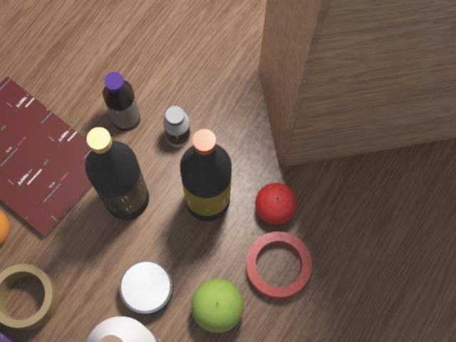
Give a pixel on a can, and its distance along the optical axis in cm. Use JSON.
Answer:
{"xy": [146, 287], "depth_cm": 113.3}

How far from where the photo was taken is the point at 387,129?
1137 millimetres

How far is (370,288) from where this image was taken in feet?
3.845

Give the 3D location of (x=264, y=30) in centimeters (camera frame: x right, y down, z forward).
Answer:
(5.8, -22.3, 112.9)

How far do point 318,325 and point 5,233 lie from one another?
1.729ft

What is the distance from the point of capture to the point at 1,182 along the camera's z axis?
120.2cm

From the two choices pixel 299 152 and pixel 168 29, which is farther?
pixel 168 29

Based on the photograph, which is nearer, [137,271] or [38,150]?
[137,271]

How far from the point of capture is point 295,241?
1.170 m

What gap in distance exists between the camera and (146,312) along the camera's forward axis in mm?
1124

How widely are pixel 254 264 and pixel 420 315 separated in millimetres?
283

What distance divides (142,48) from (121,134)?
0.170 m

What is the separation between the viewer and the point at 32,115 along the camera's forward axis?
1239 mm

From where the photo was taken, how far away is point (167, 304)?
3.763 feet

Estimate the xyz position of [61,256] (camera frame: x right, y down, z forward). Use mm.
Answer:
(-276, 142, 1181)

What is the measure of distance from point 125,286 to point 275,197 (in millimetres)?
279

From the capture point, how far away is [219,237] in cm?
119.4

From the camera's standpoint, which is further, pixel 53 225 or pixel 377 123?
pixel 53 225
